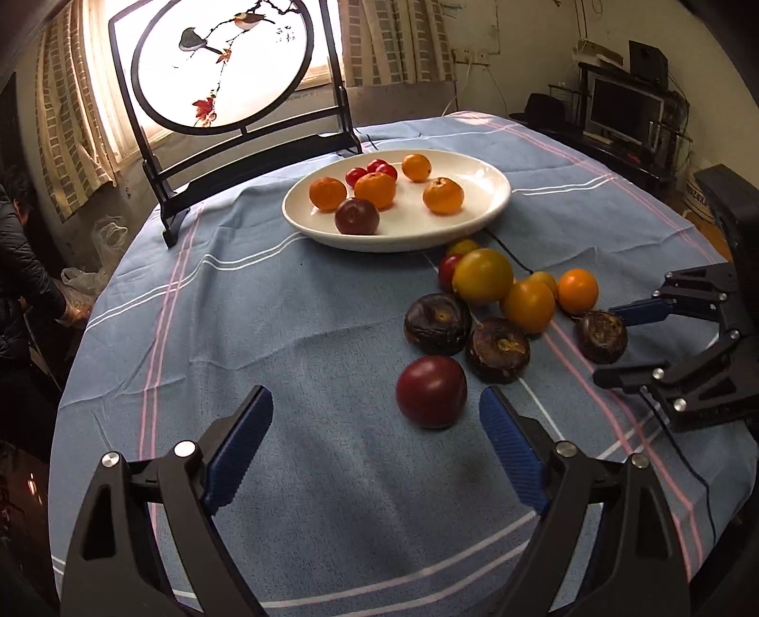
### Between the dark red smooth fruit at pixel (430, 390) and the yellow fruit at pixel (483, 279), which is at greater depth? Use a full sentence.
Depth comparison of the dark red smooth fruit at pixel (430, 390) and the yellow fruit at pixel (483, 279): the farther is the yellow fruit.

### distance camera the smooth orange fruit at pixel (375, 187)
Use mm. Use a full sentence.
The smooth orange fruit at pixel (375, 187) has a depth from the camera of 291 mm.

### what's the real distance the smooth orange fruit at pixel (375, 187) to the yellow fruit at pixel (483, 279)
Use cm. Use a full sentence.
Taking depth into account, the smooth orange fruit at pixel (375, 187) and the yellow fruit at pixel (483, 279) are 17.7 cm apart.

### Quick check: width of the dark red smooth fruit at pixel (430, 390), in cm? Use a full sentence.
A gripper closing on the dark red smooth fruit at pixel (430, 390) needs an opening of about 3.7 cm.

